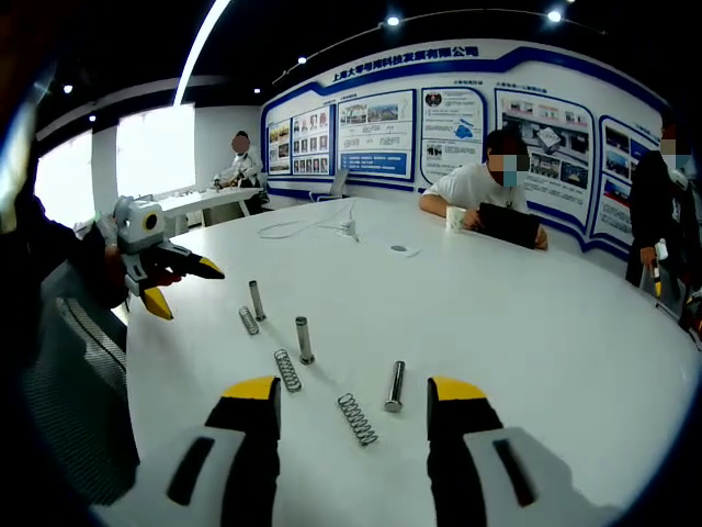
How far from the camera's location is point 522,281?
0.42m

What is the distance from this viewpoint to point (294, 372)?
0.22 m

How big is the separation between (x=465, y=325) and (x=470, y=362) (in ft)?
0.24

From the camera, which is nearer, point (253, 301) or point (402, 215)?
point (253, 301)

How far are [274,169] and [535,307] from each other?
465.8 centimetres

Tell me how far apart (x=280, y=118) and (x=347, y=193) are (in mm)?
2286

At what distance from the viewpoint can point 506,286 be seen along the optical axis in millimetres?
400

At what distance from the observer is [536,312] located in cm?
31.2

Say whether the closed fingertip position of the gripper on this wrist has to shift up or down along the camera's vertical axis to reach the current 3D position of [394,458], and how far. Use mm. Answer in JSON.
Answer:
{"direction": "down", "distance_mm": 90}

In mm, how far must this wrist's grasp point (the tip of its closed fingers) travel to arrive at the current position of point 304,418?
99

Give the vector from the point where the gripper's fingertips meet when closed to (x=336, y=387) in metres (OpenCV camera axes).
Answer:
(-0.023, 0.054, 0.085)

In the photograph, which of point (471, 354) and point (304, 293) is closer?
point (471, 354)

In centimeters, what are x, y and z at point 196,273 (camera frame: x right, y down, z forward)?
(-23.2, 0.4, 28.2)

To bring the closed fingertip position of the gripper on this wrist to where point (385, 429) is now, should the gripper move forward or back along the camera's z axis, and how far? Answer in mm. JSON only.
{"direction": "forward", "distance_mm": 41}

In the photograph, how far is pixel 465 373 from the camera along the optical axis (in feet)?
0.72

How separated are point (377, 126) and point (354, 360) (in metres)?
2.68

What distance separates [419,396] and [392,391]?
0.103 ft

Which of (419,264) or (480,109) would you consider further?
(480,109)

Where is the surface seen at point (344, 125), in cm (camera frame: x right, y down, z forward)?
(-12.9, -187.8, 256.9)

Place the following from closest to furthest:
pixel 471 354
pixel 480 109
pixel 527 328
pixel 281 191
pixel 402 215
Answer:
pixel 471 354 < pixel 527 328 < pixel 402 215 < pixel 480 109 < pixel 281 191

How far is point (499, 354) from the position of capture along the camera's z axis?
0.787 ft

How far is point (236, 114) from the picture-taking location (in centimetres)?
351.1

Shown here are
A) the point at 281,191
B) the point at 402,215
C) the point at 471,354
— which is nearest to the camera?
the point at 471,354

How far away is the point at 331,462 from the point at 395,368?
0.12 meters

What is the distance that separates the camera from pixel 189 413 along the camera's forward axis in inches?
5.99

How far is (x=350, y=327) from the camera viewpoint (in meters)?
0.30

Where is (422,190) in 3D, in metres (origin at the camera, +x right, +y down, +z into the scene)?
(0.696, -0.825, 2.201)
